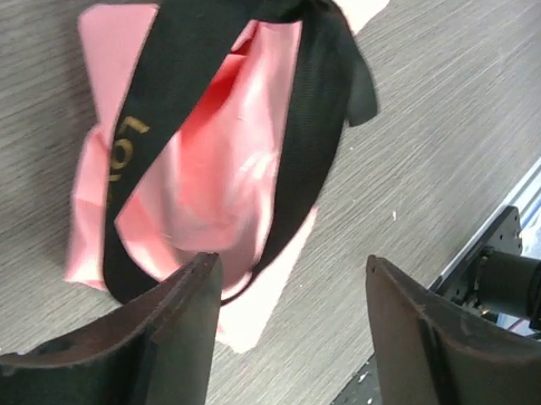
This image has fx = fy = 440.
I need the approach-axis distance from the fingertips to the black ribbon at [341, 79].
About 8.1 cm, forward only.
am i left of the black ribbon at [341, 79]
Yes
